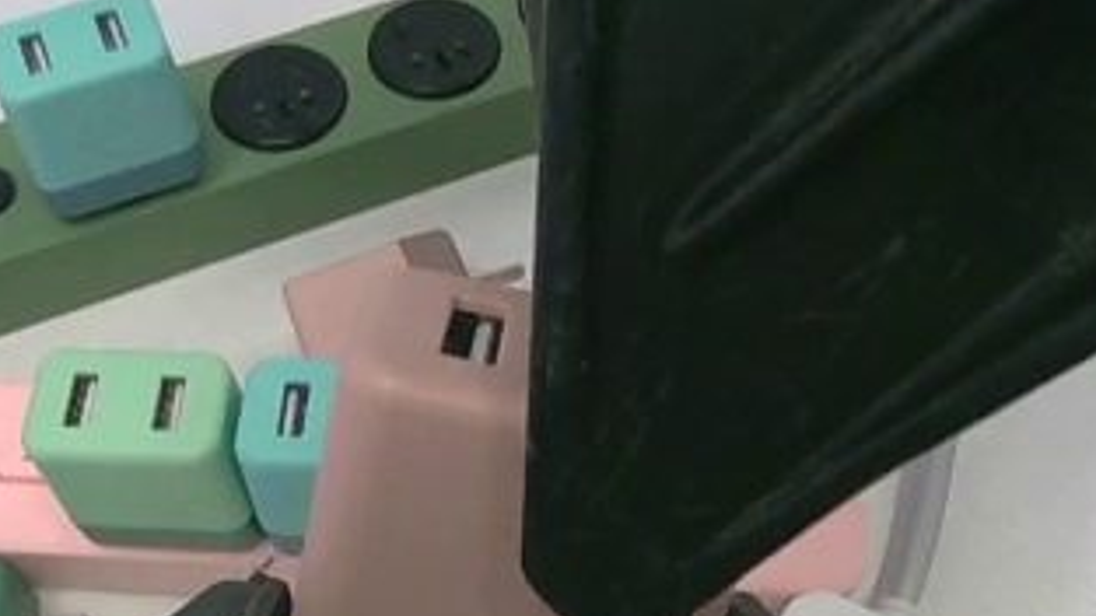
Measured across, the teal USB plug @ x=92, y=96 comes to 39 mm.
